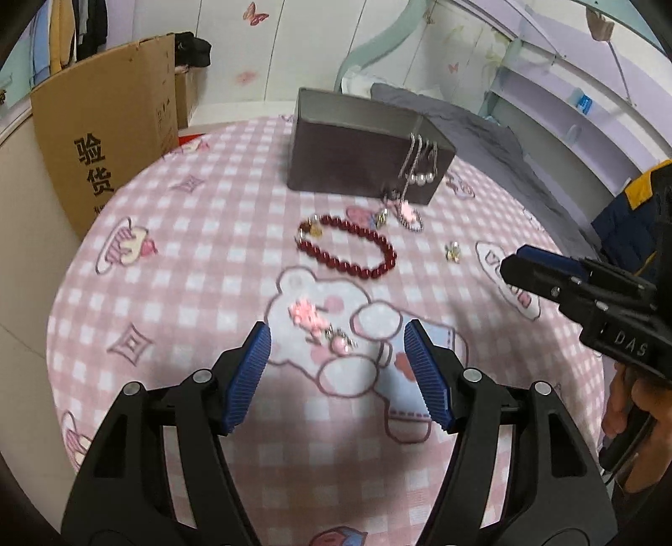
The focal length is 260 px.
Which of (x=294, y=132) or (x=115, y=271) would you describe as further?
(x=294, y=132)

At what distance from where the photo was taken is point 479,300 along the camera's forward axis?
18.6 cm

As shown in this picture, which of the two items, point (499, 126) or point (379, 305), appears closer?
point (379, 305)

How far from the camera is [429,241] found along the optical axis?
0.22 meters

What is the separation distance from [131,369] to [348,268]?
0.15m

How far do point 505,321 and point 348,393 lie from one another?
0.477ft

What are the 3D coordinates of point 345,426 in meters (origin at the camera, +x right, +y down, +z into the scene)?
(0.004, 0.084, 0.112)

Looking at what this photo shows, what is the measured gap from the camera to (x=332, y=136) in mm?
181

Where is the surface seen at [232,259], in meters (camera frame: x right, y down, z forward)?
(-0.069, 0.000, 0.160)

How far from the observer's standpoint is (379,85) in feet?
3.52

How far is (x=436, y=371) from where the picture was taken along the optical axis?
0.08m

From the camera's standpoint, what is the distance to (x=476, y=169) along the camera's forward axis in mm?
368

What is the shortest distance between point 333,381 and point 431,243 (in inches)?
5.64

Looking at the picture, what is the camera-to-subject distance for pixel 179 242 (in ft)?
0.52

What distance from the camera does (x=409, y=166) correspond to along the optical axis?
211mm

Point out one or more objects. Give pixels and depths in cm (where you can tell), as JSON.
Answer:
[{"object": "cardboard box", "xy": [108, 139]}, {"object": "pearl earring", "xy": [452, 251], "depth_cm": 21.5}, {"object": "pink checked cloth", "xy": [201, 259], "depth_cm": 15.4}, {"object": "dark tin box", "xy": [361, 148], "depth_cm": 19.2}, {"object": "red bead bracelet", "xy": [347, 247]}, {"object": "pink charm", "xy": [324, 323], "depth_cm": 14.8}]

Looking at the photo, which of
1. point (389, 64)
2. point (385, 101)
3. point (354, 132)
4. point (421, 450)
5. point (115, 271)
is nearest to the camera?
point (421, 450)

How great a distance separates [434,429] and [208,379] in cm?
12.0
